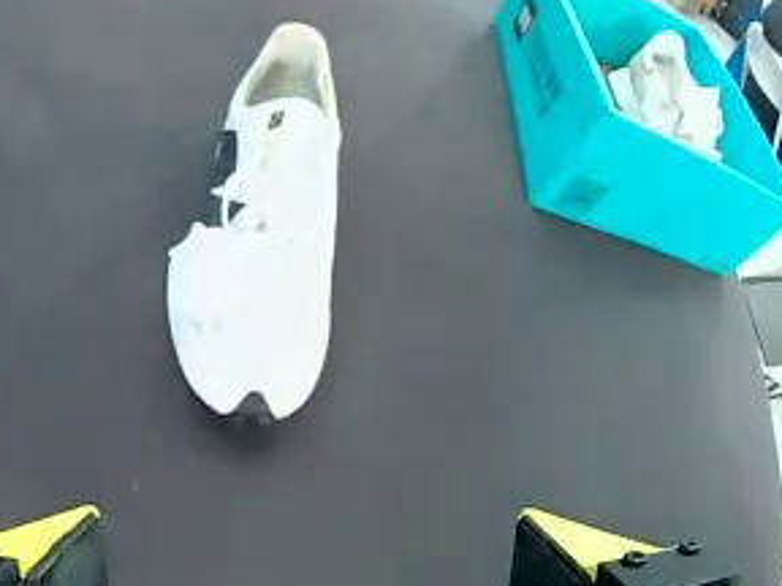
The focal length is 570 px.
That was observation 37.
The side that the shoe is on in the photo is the left.
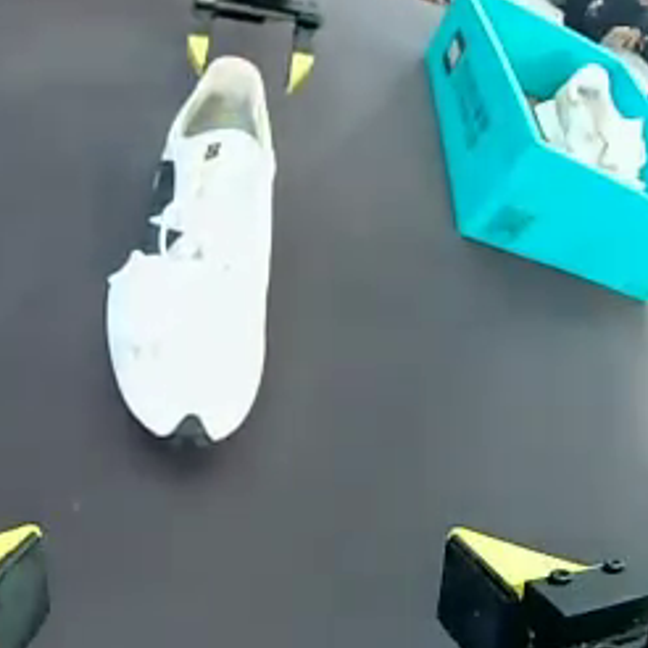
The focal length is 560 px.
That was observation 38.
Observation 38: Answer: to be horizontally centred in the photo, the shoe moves right.
